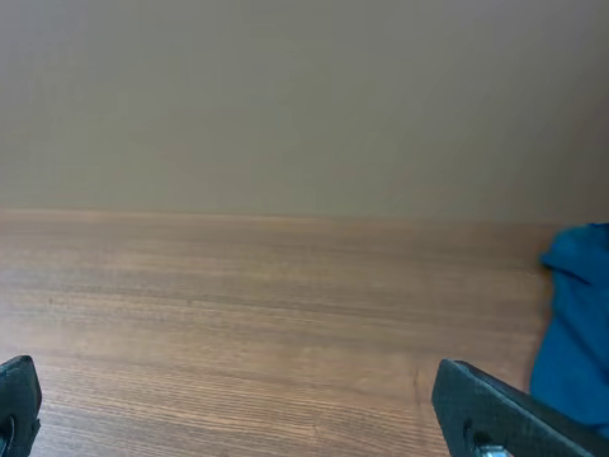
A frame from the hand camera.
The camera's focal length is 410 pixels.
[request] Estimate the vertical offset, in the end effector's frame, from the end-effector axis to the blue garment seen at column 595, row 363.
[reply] 156 mm down
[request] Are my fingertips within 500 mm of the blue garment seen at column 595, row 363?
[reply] Yes
